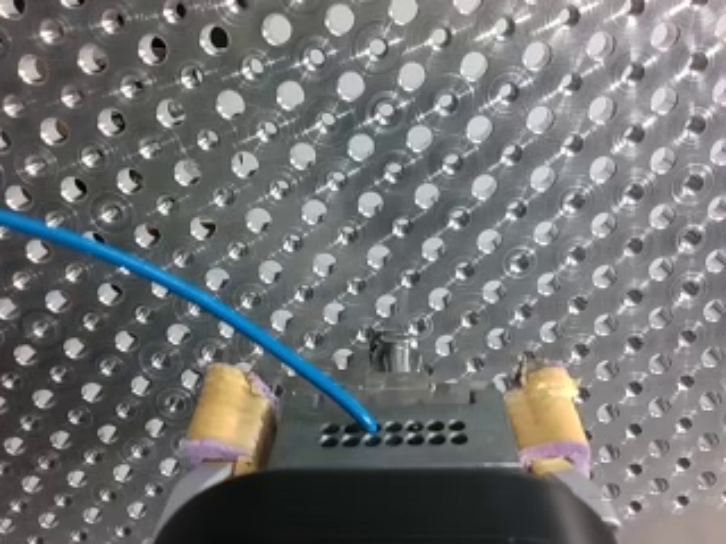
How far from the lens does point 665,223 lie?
24.0cm

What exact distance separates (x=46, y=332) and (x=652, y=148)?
22.7 centimetres

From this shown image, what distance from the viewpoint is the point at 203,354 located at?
0.861 feet

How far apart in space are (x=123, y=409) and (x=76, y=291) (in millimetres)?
53

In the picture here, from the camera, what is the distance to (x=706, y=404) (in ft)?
0.883

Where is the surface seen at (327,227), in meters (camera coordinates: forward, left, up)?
(0.240, 0.012, 0.016)

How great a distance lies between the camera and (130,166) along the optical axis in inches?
9.21

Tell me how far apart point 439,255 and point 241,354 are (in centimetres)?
8.4

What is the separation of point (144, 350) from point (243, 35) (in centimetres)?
12.2

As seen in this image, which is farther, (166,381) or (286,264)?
(166,381)

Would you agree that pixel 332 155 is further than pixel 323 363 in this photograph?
No

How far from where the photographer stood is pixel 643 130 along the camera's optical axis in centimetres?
22.6

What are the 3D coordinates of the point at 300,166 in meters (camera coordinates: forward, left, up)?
(0.233, 0.021, 0.036)

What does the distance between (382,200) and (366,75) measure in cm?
4.2

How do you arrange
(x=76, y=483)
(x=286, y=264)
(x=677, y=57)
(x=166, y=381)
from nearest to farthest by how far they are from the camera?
(x=677, y=57) → (x=286, y=264) → (x=166, y=381) → (x=76, y=483)

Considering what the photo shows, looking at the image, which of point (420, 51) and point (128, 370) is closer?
point (420, 51)

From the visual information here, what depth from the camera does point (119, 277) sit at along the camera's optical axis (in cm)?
25.0

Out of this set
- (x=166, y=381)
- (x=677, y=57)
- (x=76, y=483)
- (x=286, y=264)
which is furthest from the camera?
(x=76, y=483)

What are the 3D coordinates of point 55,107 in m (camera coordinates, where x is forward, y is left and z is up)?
(0.227, 0.100, 0.053)

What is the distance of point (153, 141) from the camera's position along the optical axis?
0.231 meters

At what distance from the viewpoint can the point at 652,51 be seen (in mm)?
216

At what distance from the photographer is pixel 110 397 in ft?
0.886

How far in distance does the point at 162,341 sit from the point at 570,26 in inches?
7.07
